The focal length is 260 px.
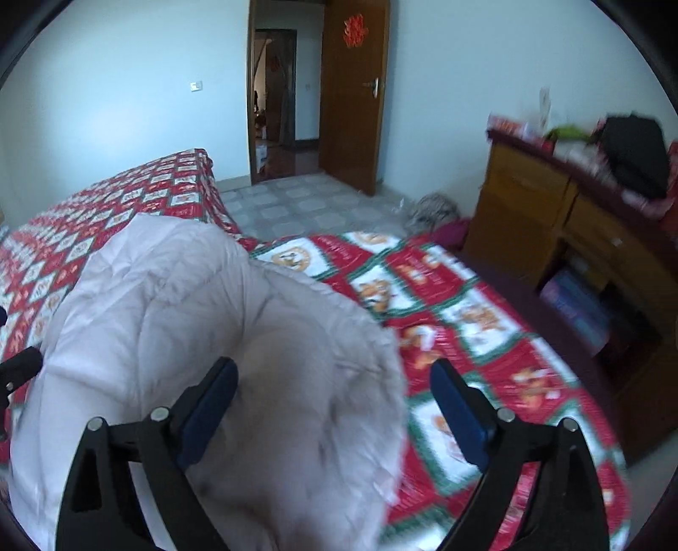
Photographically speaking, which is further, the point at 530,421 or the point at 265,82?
the point at 265,82

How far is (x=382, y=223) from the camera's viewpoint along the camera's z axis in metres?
1.696

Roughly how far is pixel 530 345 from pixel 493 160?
0.671 meters

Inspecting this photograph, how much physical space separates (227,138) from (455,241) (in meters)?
1.987

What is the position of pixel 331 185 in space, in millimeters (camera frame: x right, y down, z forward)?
(-3, -947, 2250)

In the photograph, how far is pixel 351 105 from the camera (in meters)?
1.787

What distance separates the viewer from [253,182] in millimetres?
2214

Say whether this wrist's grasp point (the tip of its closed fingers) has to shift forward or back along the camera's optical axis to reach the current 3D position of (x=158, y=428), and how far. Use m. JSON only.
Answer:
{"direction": "back", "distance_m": 0.073}

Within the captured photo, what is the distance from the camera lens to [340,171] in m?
2.351

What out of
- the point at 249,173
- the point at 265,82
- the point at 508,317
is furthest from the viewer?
the point at 265,82

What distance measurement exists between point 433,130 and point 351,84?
0.901m

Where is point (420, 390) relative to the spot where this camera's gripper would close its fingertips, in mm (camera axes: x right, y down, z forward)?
(76, 51, 73)

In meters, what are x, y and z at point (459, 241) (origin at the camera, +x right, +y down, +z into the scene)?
(0.602, -0.221, 1.101)

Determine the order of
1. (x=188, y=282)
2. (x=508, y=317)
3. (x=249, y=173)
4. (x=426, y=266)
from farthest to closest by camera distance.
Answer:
(x=249, y=173) → (x=426, y=266) → (x=508, y=317) → (x=188, y=282)

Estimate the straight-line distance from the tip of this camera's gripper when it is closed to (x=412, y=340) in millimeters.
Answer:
135

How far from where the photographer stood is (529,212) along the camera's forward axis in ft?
1.887

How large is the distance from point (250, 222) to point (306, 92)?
2916mm

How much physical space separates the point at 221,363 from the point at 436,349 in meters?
0.203

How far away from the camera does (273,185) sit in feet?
7.357

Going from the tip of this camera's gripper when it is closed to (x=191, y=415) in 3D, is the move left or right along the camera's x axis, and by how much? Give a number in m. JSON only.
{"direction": "left", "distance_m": 0.046}

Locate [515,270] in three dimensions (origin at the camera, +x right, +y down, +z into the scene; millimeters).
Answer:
(591, -58, 679)

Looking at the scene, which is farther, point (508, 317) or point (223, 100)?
point (223, 100)

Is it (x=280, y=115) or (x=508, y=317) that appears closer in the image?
(x=508, y=317)

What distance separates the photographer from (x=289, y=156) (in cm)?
321.8

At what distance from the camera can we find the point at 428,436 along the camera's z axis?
0.170 meters

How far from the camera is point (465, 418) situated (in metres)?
0.069

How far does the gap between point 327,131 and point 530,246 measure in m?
2.331
